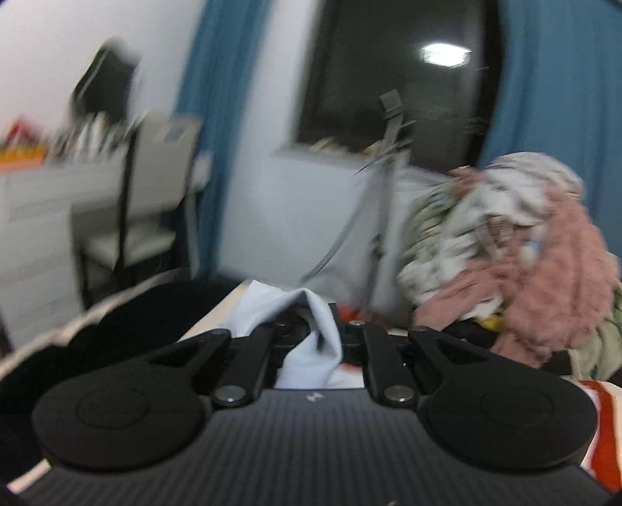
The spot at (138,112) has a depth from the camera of 4 feet.
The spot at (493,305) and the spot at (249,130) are 5 feet apart.
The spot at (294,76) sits 5 feet from the camera.
